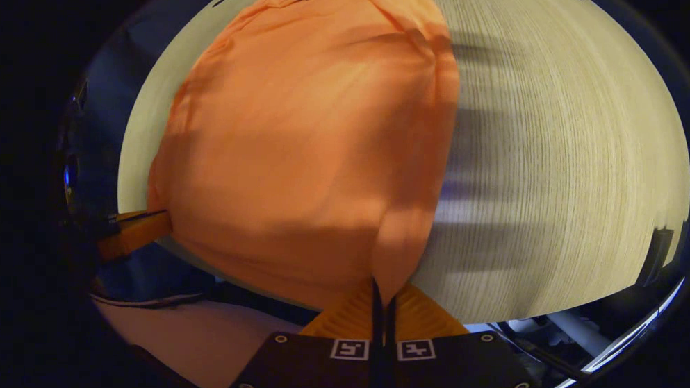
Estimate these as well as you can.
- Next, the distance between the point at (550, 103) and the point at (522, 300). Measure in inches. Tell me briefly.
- Straight line: 7.1 in.
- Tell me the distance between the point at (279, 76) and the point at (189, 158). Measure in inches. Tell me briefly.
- I'd say 4.9 in.
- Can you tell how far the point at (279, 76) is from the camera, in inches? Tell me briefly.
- Looks like 6.1 in.
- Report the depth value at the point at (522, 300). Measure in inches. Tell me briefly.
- That's 4.5 in.
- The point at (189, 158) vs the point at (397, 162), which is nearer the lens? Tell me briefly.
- Looks like the point at (397, 162).
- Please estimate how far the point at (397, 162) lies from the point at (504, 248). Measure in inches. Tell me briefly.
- approx 4.0 in
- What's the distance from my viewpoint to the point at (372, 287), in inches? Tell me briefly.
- Depth: 4.6 in.
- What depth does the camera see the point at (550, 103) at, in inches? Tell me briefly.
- It's roughly 4.1 in from the lens.
